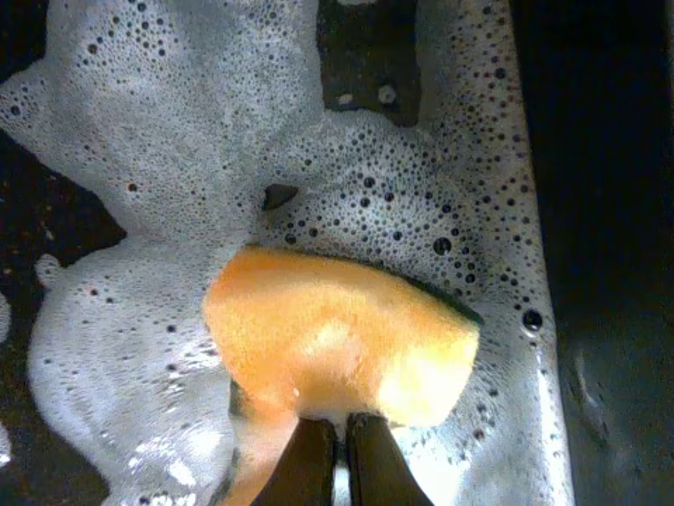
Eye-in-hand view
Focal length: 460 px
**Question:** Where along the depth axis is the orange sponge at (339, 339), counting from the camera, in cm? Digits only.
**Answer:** 9.0

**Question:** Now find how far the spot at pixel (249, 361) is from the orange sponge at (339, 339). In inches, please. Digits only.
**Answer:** 0.8

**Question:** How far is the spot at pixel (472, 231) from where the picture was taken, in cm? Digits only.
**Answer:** 9.6

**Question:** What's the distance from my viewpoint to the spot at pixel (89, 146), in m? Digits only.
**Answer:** 0.098

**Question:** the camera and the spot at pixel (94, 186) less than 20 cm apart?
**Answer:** yes

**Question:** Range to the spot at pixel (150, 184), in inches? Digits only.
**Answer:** 3.9

